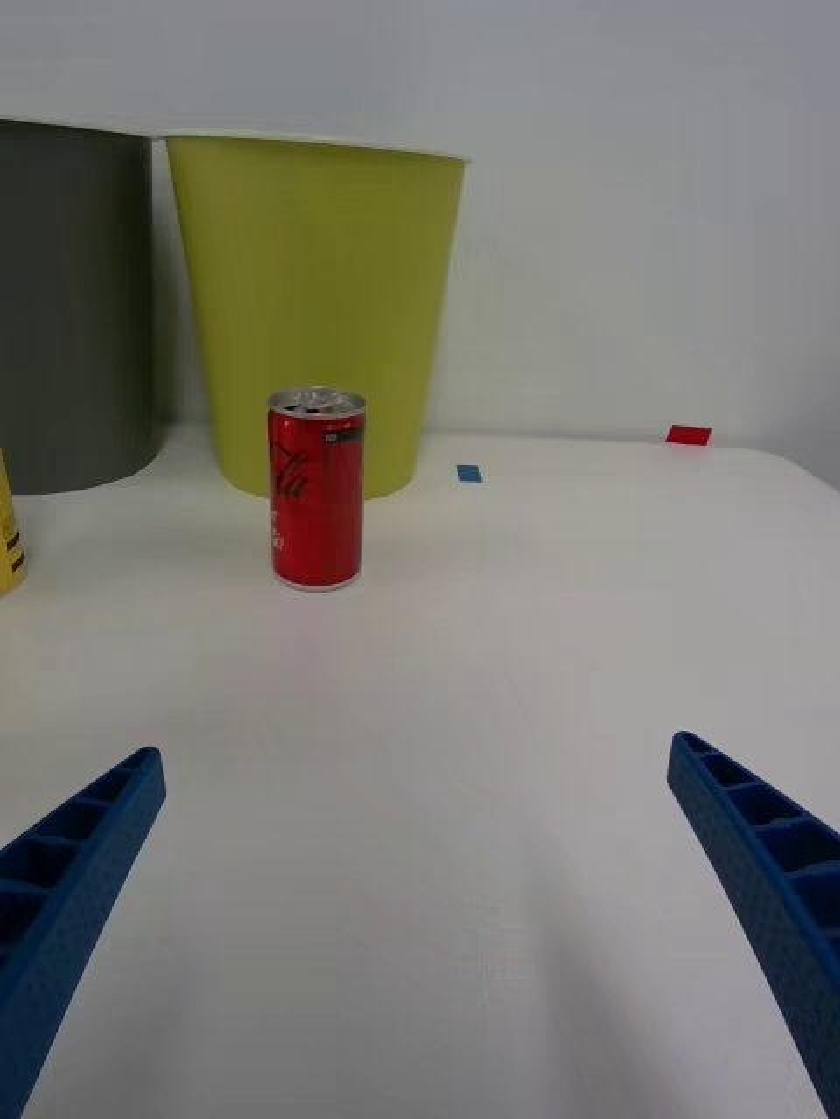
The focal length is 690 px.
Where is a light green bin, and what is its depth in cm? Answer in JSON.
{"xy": [280, 263], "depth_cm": 41.1}
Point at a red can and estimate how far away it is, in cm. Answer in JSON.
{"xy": [315, 451], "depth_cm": 34.9}
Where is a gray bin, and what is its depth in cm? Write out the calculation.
Position in the image: (77, 382)
Opposite edges: (77, 128), (77, 486)
Apparent size = 486 - 128 = 358 px
Actual size: about 22.6 cm
Depth = focal length * actual size / apparent size = 690 * 22.6 / 358 = 43.6 cm
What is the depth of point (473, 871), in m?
0.241
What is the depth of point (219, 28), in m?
0.500
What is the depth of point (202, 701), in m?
0.308
